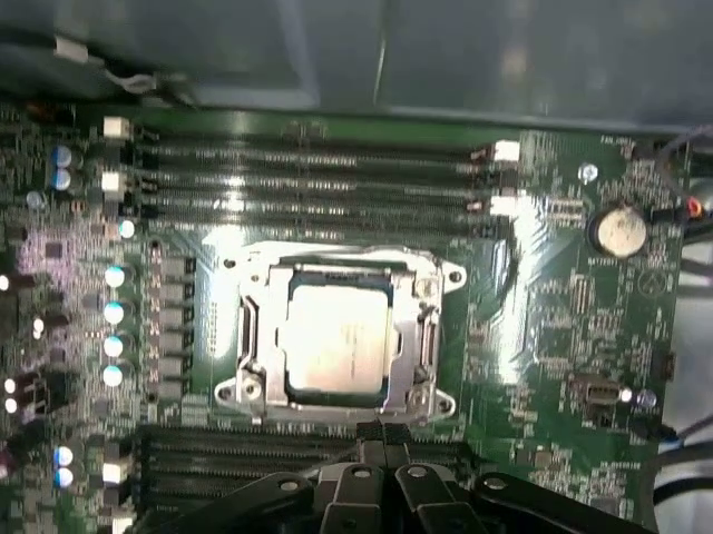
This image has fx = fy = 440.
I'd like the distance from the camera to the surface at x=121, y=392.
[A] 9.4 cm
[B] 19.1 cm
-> [B] 19.1 cm
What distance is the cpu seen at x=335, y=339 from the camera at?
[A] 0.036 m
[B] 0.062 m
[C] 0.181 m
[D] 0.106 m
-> [C] 0.181 m
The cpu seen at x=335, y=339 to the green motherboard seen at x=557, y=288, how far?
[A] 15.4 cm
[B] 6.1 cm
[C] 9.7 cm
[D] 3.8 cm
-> [C] 9.7 cm
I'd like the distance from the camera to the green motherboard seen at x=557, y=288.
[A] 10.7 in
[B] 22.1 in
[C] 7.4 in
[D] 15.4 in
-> [C] 7.4 in
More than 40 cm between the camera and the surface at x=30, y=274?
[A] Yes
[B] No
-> [B] No
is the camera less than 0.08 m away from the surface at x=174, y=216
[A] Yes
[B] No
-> [B] No
